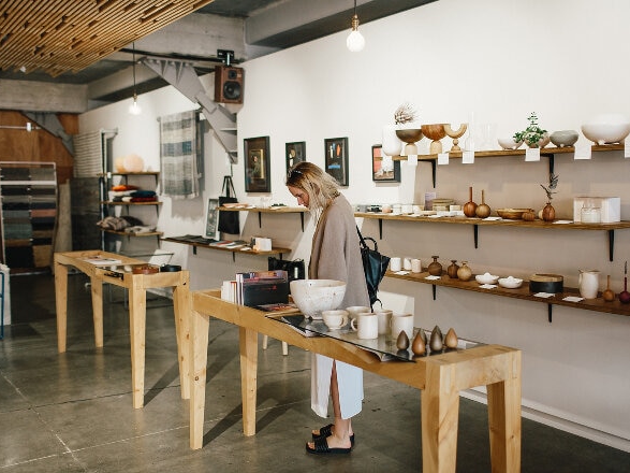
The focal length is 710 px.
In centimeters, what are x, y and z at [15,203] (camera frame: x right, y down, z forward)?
(-558, -61, 1335)

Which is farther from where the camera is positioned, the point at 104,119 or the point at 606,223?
the point at 104,119

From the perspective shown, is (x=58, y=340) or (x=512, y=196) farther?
(x=58, y=340)

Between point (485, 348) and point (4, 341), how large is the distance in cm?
608

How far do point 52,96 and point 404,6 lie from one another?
8476 mm

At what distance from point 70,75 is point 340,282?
399 inches

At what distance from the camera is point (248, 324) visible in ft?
12.6

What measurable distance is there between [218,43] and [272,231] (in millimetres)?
2262

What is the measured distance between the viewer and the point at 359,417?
4.92 m

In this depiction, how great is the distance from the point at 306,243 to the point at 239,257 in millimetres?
1500

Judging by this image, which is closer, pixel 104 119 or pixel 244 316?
pixel 244 316

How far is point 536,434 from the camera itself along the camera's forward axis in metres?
4.58

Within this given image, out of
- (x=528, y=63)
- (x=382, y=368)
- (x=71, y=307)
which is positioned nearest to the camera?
(x=382, y=368)

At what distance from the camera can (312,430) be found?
467cm

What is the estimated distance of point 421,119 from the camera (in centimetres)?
573

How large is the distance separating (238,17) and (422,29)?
3.30 m

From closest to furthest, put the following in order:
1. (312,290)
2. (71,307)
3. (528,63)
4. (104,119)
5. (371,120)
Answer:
(312,290)
(528,63)
(371,120)
(71,307)
(104,119)

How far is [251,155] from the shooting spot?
8.21 metres

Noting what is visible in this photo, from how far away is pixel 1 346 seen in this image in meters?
7.26

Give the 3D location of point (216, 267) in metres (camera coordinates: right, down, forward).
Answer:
(-1.28, 0.40, 9.19)

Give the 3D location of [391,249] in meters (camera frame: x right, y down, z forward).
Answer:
(0.66, 0.12, 6.14)

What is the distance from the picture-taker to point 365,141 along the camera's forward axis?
20.9 feet

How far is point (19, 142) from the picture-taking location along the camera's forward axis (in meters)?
13.5
